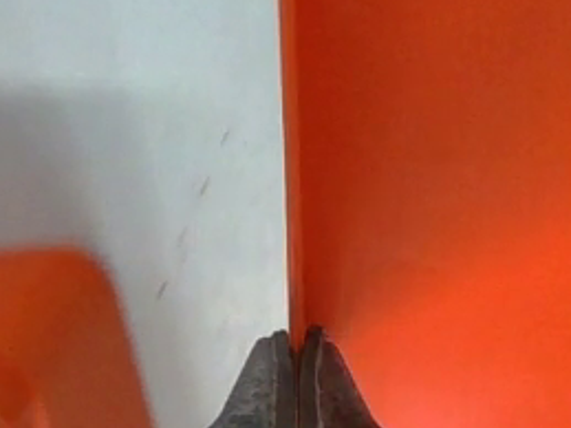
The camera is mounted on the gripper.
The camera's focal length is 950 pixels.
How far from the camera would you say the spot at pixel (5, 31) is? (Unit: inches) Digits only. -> 8.7
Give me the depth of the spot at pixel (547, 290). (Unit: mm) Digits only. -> 157
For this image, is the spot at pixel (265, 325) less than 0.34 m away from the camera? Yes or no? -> yes
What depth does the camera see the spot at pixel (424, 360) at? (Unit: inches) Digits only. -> 6.3
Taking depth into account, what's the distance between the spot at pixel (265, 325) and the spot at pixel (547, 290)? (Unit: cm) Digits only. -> 9.8
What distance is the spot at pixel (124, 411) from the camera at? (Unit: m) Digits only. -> 0.243
